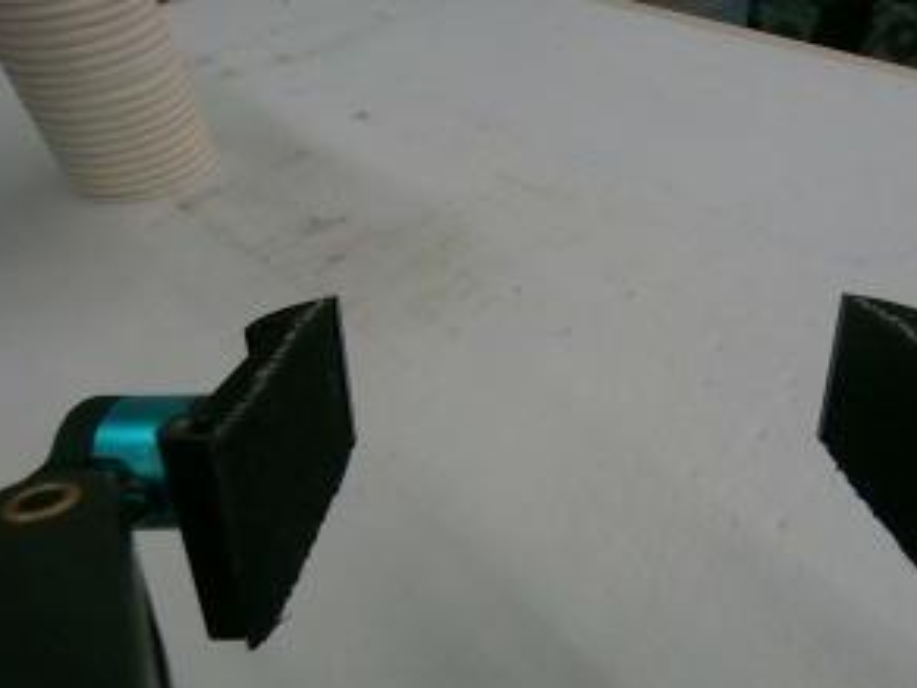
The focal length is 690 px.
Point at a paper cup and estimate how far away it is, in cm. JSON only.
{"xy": [83, 51], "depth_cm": 29.3}
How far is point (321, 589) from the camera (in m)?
0.185
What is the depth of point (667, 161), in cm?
34.5
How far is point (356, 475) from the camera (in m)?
0.212
